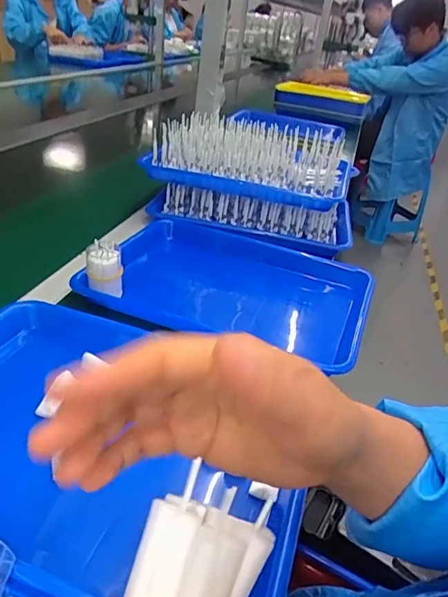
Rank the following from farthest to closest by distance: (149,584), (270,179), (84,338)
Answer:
1. (270,179)
2. (84,338)
3. (149,584)

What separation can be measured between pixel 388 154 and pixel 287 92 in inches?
40.21

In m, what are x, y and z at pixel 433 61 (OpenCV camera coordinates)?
(1.031, -1.171, 2.350)

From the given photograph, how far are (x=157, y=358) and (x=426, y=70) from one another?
2665mm

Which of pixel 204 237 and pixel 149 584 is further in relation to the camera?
pixel 204 237

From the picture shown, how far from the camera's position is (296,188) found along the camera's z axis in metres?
0.739

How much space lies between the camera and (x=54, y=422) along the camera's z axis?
0.553 ft

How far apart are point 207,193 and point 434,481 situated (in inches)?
24.20

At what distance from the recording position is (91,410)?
176mm

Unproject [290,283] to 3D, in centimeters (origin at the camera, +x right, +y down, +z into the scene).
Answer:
(9.7, -2.2, 69.7)

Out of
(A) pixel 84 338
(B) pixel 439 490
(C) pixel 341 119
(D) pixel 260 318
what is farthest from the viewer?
(C) pixel 341 119

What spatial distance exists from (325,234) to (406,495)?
575 millimetres

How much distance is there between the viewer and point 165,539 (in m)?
0.178

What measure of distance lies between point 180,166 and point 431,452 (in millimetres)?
643

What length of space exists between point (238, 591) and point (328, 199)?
2.025 ft

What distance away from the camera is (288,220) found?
786 millimetres

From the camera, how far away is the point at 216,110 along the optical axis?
1001mm

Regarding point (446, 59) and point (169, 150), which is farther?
point (446, 59)

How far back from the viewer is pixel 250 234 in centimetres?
72.9

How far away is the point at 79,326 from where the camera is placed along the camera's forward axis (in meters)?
0.497

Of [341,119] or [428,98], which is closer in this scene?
[341,119]

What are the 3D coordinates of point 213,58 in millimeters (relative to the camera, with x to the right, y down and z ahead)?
(-20, -475, 942)

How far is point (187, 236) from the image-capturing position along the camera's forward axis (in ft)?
2.430
